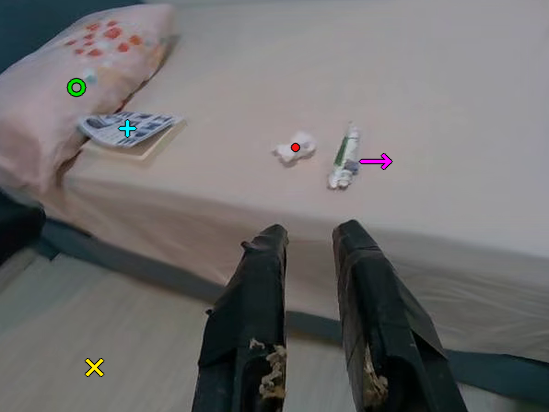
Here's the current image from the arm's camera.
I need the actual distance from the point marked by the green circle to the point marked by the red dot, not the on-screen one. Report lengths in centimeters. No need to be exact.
53
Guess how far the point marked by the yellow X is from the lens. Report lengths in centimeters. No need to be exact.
94
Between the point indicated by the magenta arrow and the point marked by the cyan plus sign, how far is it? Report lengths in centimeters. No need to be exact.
54
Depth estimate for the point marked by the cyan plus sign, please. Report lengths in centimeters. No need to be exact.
79
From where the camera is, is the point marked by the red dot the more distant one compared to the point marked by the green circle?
no
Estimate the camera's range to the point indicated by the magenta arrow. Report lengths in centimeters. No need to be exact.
57
